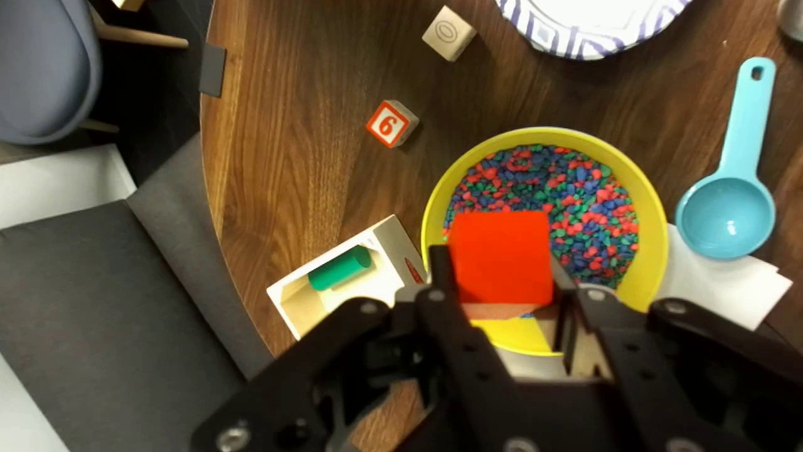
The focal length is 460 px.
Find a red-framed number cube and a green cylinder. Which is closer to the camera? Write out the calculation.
Red-framed number cube: pixel (391, 124), depth ≈ 39.8 cm
Green cylinder: pixel (349, 264), depth ≈ 44.8 cm
Depths: 39.8 < 44.8
Closer to the camera: red-framed number cube
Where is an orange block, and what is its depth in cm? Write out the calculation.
Position in the image: (497, 239)
Edge pixels: (454, 267), (549, 261)
Apparent size = √((549 − 454)² + (267 − 261)²) = 95 px
Real size ≈ 3.0 cm
Depth = focal length × real size / apparent size = 460 × 3.0 / 95 = 14.5 cm
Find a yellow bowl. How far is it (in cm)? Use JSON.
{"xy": [514, 334], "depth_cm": 38.2}
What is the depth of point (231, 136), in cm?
48.8
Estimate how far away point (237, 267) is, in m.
0.532
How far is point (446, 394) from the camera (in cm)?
9.1
